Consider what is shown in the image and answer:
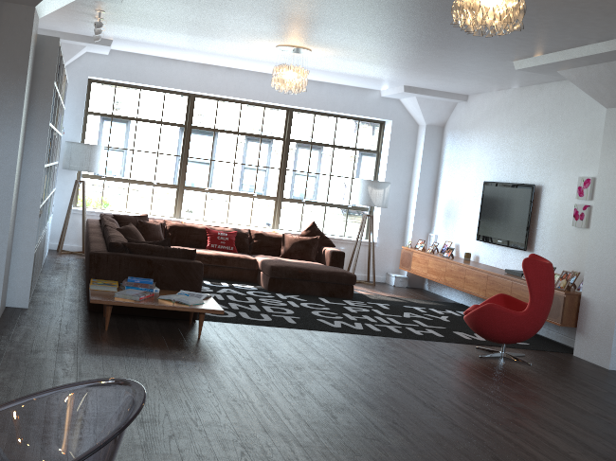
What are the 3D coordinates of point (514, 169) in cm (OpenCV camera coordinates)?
(265, -78, 1093)

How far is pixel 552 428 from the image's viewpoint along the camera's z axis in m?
5.69

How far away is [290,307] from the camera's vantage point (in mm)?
9467

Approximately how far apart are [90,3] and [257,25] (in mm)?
1749

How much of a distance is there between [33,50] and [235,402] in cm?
361

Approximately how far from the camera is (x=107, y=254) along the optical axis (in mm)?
7589

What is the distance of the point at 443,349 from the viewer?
8.10m

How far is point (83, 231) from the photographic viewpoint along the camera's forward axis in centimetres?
1201

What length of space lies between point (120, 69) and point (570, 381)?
7.77m

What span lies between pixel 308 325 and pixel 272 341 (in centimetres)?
109

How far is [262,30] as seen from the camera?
9.02 m

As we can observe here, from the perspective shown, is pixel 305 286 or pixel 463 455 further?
pixel 305 286

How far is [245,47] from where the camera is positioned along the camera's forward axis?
10358 millimetres

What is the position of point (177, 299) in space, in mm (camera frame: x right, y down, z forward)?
(-1102, 584, 7082)

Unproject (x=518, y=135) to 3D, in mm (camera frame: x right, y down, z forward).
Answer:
(2704, -1221, 10900)

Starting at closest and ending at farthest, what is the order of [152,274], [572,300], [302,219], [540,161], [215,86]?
[152,274] < [572,300] < [540,161] < [215,86] < [302,219]

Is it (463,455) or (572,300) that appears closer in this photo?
(463,455)

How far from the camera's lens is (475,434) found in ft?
17.3

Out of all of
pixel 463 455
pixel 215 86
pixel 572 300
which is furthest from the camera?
pixel 215 86

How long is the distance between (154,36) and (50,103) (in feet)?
10.9

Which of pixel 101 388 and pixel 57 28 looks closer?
pixel 101 388

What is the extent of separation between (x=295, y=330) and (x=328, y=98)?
5745mm

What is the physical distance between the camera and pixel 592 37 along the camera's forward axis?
24.4ft
